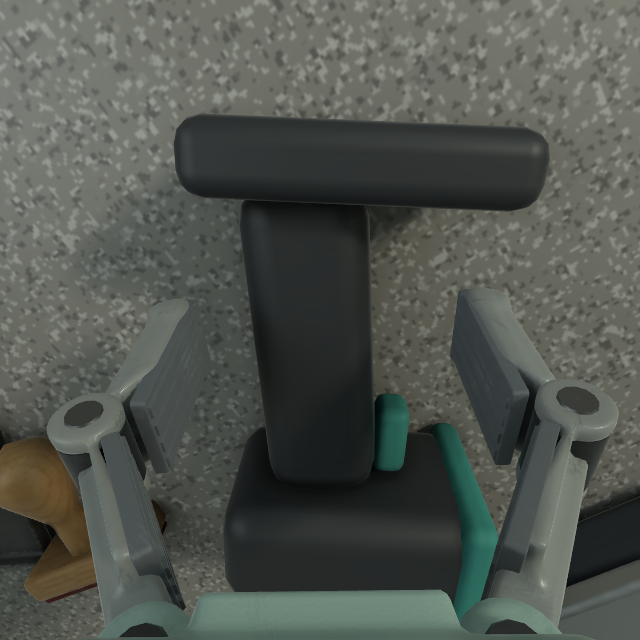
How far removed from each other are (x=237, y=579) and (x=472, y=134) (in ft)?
0.518

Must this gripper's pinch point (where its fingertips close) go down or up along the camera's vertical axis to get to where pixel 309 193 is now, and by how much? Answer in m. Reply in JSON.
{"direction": "up", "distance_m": 0.037}

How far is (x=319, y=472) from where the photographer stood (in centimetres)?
16.2

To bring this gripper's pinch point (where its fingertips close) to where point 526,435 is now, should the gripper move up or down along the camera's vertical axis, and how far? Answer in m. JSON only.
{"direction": "down", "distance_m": 0.019}

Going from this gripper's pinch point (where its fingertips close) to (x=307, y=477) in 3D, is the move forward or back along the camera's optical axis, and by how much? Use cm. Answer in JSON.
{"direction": "forward", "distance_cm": 2.7}

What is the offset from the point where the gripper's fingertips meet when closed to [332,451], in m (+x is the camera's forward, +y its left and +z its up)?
(0.022, -0.002, -0.039)

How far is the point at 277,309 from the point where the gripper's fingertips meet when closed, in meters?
0.018

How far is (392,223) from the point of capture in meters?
0.176

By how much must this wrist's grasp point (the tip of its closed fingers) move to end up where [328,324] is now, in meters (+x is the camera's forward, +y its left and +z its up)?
(0.005, 0.000, 0.005)

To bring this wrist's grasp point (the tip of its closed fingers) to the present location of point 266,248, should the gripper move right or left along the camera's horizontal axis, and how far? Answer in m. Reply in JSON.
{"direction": "left", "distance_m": 0.018}

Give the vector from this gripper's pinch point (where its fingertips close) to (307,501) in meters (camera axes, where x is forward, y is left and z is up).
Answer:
(0.025, 0.007, -0.057)

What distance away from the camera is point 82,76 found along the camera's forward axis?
6.27 inches

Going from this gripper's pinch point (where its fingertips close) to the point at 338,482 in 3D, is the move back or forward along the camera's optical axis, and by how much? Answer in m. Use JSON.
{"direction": "forward", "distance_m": 0.028}

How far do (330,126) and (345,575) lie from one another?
5.55 inches

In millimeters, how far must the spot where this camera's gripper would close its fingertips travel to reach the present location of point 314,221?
35

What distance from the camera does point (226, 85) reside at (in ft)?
0.523

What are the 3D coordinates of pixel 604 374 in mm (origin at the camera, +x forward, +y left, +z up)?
(199, -122, -23)

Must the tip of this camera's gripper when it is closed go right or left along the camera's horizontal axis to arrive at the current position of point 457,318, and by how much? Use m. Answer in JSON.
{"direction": "right", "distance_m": 0.038}

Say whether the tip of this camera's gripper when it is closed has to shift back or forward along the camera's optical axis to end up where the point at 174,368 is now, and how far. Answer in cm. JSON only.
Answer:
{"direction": "back", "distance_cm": 1.9}

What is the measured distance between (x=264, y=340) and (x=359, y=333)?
0.098ft
